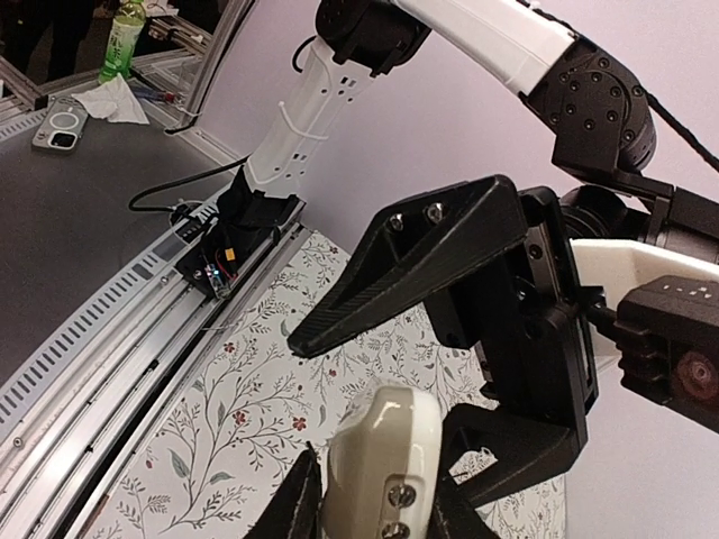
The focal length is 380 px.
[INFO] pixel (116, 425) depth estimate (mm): 315
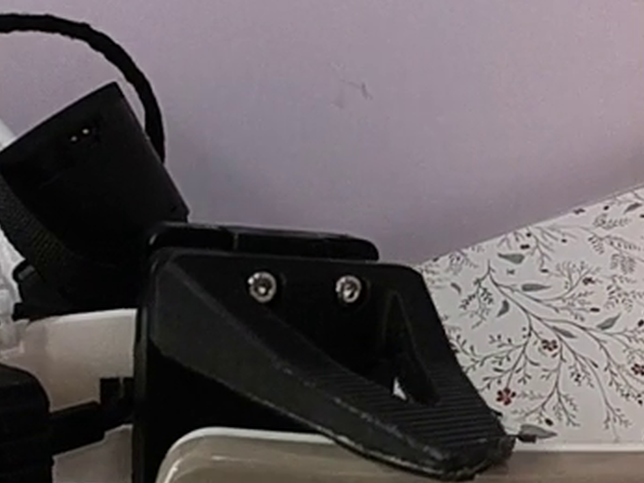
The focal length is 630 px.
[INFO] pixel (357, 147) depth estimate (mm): 708
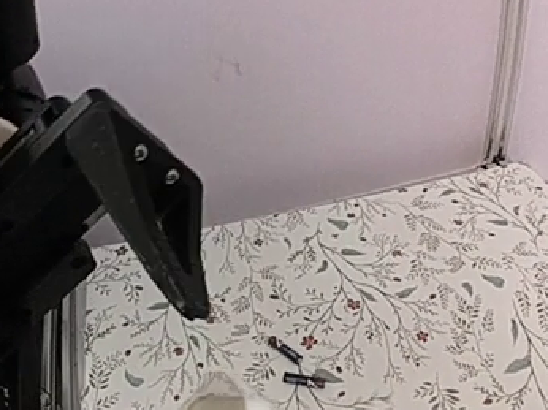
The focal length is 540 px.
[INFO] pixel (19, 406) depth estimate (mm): 184
